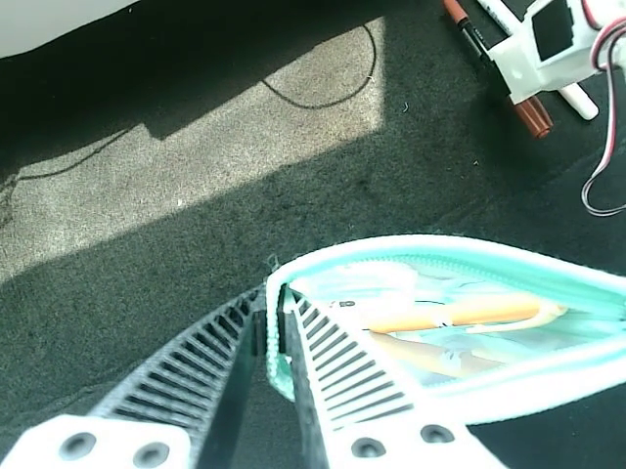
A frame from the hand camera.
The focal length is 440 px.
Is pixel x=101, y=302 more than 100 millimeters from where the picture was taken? yes
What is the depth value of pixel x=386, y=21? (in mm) 284 millimeters
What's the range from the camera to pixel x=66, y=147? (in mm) 293 millimeters
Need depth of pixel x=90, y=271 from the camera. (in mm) 288 millimeters
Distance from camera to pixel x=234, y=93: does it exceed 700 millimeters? no
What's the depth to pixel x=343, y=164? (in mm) 284 millimeters
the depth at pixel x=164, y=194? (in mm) 289 millimeters
